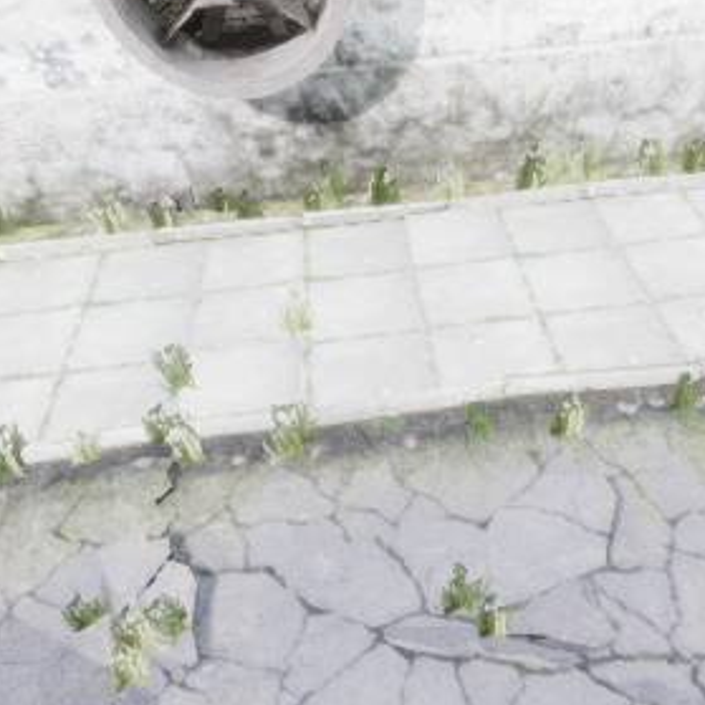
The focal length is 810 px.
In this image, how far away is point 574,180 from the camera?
884 cm

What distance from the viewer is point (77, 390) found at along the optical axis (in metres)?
6.82

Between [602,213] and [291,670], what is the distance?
5712mm

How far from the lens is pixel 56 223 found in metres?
9.23

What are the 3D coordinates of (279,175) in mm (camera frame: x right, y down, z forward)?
(-714, -1857, 8978)

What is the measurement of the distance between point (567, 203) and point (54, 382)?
523 cm

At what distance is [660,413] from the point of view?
225 inches

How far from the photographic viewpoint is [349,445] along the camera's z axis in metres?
5.88

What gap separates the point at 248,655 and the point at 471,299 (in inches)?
149

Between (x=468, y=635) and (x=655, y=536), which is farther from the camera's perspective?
(x=655, y=536)

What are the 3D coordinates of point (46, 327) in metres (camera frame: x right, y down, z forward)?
(-2.63, -0.19, 7.63)

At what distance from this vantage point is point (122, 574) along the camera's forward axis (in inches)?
204

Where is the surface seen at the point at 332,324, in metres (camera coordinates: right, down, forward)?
(-0.13, -0.22, 7.14)

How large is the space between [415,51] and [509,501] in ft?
16.4

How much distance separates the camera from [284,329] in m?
7.01

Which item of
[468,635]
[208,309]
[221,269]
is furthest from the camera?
[221,269]

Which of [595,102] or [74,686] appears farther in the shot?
[595,102]

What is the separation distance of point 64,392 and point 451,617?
12.4ft

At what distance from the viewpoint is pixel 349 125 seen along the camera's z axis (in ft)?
28.5

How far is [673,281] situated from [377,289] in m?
2.69

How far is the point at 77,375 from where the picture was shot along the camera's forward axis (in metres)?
6.99

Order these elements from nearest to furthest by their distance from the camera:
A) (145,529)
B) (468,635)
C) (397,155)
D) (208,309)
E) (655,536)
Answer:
1. (468,635)
2. (655,536)
3. (145,529)
4. (208,309)
5. (397,155)

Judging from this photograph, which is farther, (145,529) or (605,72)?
(605,72)
